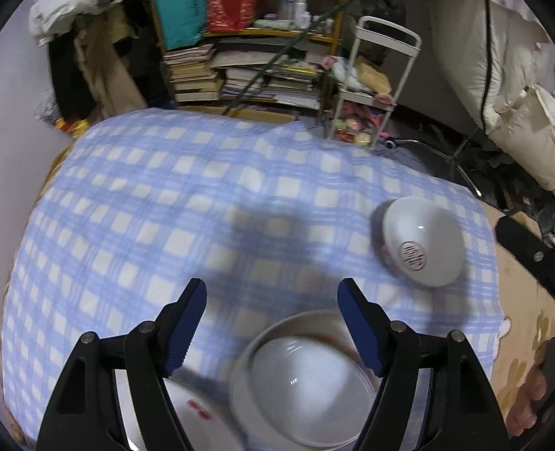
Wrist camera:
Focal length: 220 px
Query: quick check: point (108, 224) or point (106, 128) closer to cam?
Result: point (108, 224)
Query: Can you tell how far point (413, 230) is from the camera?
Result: 10 inches
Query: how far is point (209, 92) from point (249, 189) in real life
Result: 31 inches
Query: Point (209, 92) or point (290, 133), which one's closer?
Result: point (290, 133)
